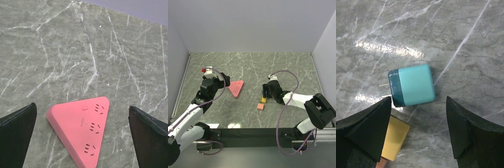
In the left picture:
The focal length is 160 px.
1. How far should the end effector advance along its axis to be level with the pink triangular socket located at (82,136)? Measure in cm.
4 cm
